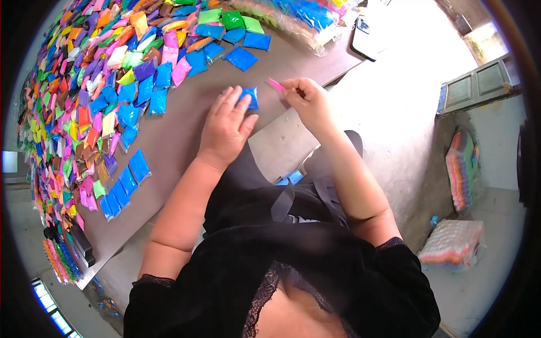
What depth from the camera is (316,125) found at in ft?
0.923

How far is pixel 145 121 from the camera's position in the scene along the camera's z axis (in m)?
0.341

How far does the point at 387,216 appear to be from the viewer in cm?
25.8

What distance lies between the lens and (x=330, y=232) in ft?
0.901

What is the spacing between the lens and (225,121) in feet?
0.922

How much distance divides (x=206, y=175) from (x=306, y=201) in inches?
8.54

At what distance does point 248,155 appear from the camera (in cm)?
54.7

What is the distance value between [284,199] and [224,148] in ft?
0.485

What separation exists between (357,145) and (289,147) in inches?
20.47

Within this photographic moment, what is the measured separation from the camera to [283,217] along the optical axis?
1.008 ft

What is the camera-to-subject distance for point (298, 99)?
28.6 centimetres

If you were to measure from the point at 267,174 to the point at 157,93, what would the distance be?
0.739m

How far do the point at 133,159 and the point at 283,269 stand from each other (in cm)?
40.9

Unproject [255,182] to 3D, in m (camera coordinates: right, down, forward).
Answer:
(-0.033, 0.048, 0.444)

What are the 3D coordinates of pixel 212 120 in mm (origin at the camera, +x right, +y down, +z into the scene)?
(-96, -75, 287)

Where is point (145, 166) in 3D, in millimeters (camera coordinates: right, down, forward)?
(-287, 8, 331)

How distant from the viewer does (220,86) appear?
34.2 centimetres
